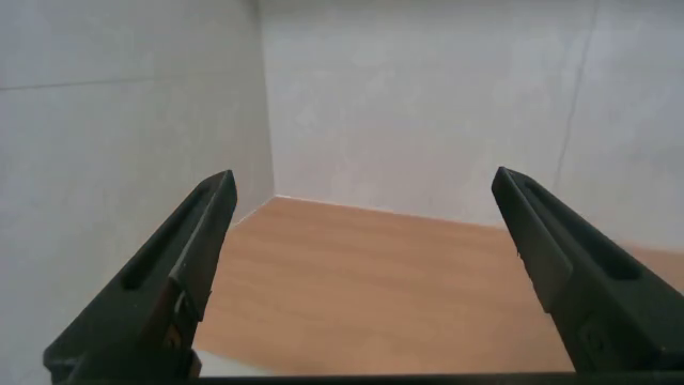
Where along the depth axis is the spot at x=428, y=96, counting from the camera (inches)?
about 33.8 inches
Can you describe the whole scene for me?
Two black gripper fingers reach in over a bare, wood-coloured surface. Pale grey walls with thin seam lines meet in a corner behind it, and nothing is resting on the surface.
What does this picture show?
It shows an open black gripper in front of an empty light-brown surface bordered by plain pale grey walls.
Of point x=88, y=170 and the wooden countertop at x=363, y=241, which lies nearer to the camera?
point x=88, y=170
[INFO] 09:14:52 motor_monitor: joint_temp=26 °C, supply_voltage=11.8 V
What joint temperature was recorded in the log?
26 °C
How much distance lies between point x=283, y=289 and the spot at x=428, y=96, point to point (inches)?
about 22.4 inches
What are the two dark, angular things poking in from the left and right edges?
They look like the black fingers of a gripper.
